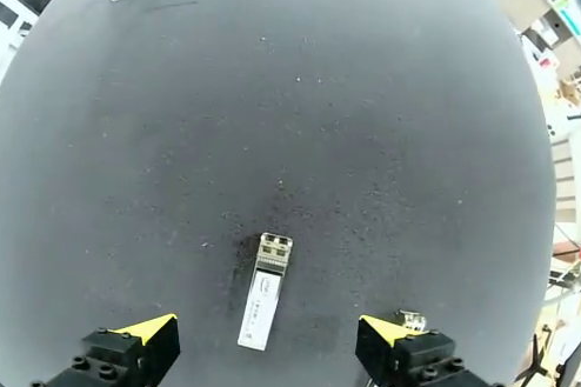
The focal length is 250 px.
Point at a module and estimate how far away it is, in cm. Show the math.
Pixel: (265, 292)
Edges: (250, 288), (278, 295)
Apparent span = √((278 - 250)² + (295 - 288)²) = 29 px
Real span ≈ 1.4 cm
Depth = focal length × real span / apparent span = 250 × 1.4 / 29 = 12.1 cm
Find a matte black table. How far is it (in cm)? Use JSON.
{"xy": [291, 95], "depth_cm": 11.9}
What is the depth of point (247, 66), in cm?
12.1
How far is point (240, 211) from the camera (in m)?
0.121
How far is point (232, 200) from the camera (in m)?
0.121
